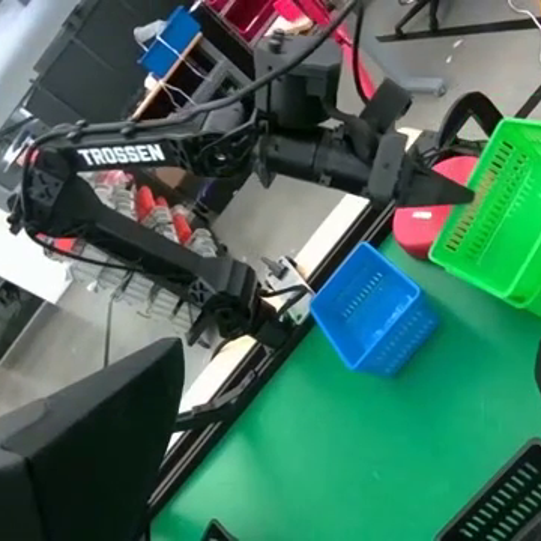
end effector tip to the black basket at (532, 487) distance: 31.7 cm
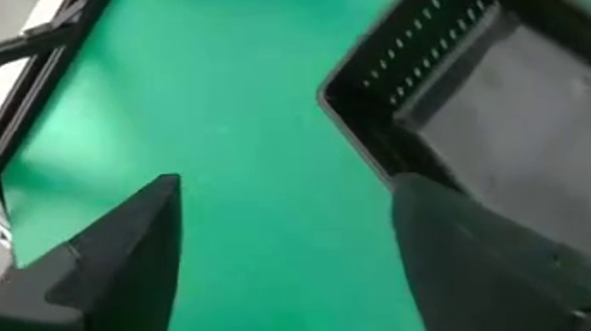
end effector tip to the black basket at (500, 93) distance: 22.3 cm
